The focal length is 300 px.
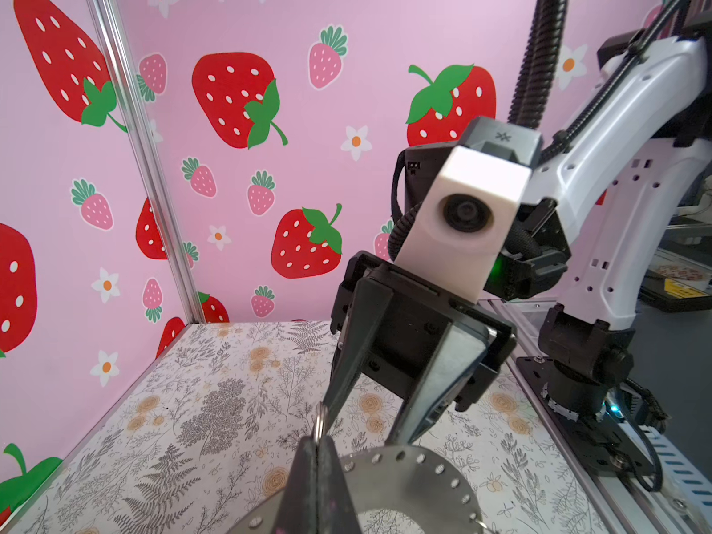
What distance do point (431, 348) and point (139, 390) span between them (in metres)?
0.61

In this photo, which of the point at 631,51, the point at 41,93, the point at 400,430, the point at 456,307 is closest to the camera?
the point at 400,430

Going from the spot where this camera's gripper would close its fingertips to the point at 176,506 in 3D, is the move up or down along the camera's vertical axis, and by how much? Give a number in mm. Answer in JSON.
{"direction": "down", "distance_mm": 233}

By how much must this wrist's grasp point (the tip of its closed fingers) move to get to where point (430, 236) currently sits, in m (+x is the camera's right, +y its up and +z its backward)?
(0.049, 0.068, -0.064)

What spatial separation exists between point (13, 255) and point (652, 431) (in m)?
0.92

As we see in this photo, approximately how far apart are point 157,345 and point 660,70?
869mm

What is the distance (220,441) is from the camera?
429 mm

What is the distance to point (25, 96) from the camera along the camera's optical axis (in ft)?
1.34

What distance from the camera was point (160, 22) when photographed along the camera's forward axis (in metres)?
0.56

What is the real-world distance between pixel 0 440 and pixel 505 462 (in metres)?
0.68

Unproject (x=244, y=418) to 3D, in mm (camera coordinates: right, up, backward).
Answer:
(-186, -236, -468)

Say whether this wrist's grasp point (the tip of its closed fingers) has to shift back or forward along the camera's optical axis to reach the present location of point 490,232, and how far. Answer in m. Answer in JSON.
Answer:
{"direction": "forward", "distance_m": 0.047}

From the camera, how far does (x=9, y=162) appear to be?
379mm

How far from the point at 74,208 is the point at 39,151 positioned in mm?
93

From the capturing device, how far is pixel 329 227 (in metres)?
0.71

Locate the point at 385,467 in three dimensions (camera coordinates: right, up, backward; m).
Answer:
(0.011, -0.072, -0.115)

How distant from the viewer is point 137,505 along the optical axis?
343 millimetres

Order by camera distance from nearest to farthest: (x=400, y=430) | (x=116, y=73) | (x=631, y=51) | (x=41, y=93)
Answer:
(x=400, y=430) < (x=631, y=51) < (x=41, y=93) < (x=116, y=73)

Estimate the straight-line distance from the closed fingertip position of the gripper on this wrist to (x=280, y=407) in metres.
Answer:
0.45

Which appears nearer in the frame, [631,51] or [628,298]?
[631,51]

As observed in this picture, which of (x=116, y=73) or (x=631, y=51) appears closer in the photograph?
(x=631, y=51)

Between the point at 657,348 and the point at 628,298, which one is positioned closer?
the point at 628,298

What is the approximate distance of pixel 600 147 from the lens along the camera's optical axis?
11.44 inches

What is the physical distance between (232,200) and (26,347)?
0.45 meters

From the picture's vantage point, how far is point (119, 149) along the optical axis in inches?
22.87

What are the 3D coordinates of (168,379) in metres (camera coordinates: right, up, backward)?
(-0.380, -0.213, -0.551)

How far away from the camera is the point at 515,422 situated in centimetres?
45.9
